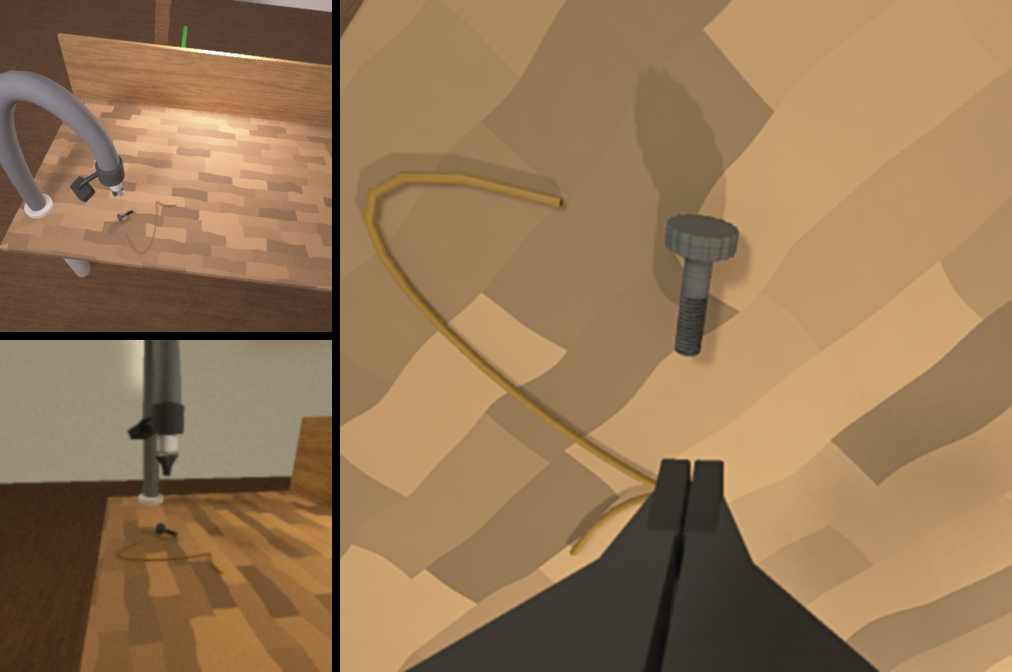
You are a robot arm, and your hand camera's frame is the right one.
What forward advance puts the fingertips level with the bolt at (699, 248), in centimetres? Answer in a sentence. Along the tool axis, the bolt at (699, 248) sits beyond the tool tip by 12.0 centimetres.
